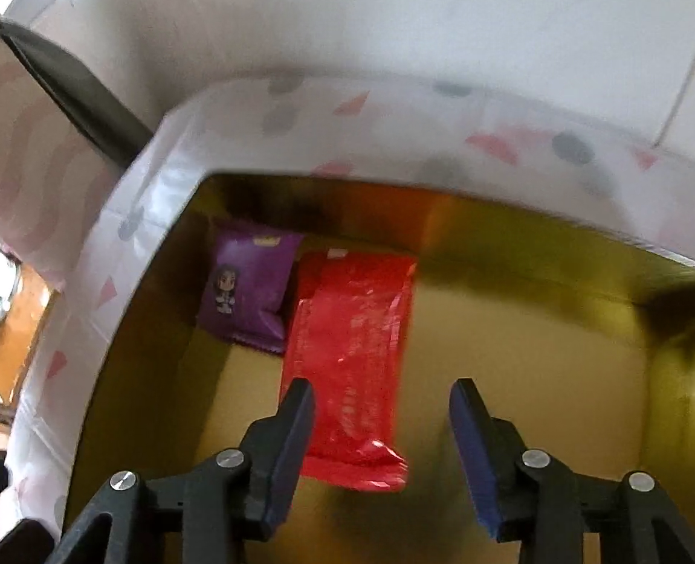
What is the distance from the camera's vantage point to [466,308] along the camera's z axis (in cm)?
19.9

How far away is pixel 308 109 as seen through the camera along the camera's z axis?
297mm

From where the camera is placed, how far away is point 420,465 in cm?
17.2

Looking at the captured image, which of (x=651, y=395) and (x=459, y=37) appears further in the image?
(x=459, y=37)

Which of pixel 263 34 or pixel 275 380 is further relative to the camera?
pixel 263 34

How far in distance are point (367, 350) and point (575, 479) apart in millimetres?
128

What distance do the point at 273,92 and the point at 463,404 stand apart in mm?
330

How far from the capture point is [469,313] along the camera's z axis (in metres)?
0.198

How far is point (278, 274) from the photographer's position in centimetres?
20.1

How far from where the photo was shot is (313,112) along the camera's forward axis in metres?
0.293

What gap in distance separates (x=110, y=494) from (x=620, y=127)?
34.0 centimetres

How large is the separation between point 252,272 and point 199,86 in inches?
11.47

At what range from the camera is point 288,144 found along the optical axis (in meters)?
0.283

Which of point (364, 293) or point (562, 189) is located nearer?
point (364, 293)

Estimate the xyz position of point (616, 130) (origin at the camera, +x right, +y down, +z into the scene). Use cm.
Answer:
(20.2, -11.8, 21.0)

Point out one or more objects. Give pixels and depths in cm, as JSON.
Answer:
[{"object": "purple snack packet", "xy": [248, 290], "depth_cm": 20.2}, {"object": "gold tin box", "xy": [692, 386], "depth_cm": 12.9}, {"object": "red snack packet", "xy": [351, 350], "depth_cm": 18.3}]

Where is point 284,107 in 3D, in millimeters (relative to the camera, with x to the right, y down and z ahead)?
(-60, -157, 306)

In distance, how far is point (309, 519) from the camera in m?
0.171
